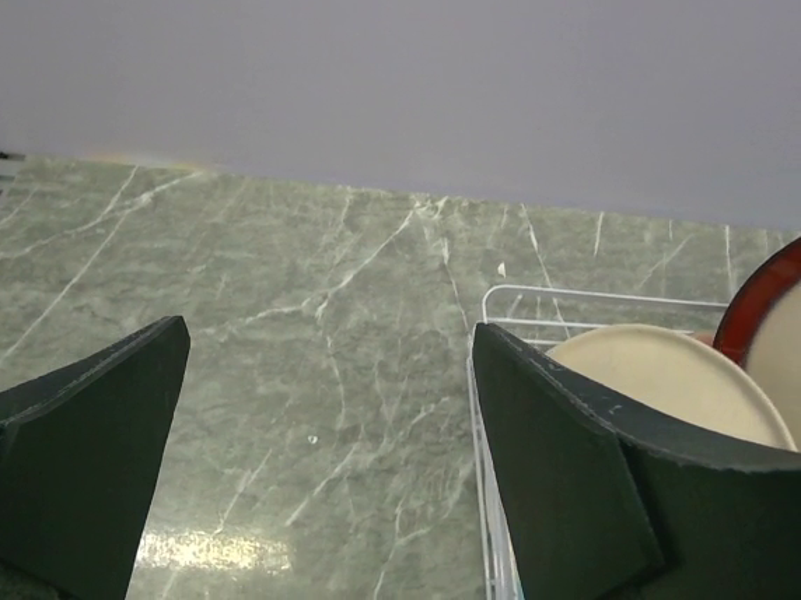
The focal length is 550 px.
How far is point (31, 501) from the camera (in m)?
0.08
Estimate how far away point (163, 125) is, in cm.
54.3
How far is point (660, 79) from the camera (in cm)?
46.7
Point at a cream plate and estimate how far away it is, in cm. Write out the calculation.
Location: (665, 369)
Endpoints: (582, 334), (782, 420)
Apparent size = √((782 - 582)² + (420 - 334)²) = 218 px
Actual size ≈ 12.9 cm
Distance = focal length · actual size / apparent size = 550 · 12.9 / 218 = 32.5 cm
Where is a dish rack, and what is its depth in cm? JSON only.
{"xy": [507, 305], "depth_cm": 53.2}
